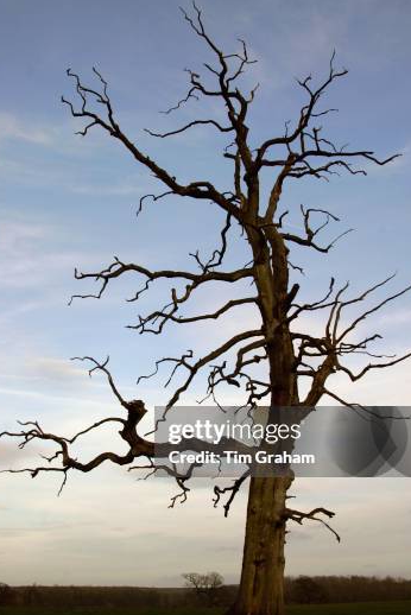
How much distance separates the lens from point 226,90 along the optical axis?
70.4ft

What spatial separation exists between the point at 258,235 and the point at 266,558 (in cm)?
766

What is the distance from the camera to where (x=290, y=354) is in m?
19.0

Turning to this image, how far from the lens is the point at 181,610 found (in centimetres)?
2403

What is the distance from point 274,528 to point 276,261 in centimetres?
643

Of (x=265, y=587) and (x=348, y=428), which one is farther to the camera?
(x=348, y=428)

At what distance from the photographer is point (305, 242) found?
2122 centimetres

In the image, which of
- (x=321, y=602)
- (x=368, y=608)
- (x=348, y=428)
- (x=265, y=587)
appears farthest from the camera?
(x=321, y=602)

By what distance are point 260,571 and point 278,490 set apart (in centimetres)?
175

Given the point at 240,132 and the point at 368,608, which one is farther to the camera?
the point at 368,608

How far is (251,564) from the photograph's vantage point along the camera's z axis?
17329 mm

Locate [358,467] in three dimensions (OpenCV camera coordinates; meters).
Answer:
(3.91, 4.09, 20.63)

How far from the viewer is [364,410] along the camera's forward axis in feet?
64.1

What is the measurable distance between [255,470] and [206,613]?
20.6 ft

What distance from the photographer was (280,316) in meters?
18.8

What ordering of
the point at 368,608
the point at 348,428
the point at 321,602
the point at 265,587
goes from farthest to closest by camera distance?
the point at 321,602 → the point at 368,608 → the point at 348,428 → the point at 265,587

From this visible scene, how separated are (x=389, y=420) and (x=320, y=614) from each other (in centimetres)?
604

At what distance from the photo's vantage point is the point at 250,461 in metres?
17.9

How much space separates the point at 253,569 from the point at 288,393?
3.94 metres

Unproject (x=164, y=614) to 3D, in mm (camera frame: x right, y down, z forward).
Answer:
(-1119, 8384, 21952)

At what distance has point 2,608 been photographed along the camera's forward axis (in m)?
24.4

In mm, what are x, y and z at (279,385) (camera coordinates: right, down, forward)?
(1706, 1788, 18542)

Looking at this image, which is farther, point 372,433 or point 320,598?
point 320,598
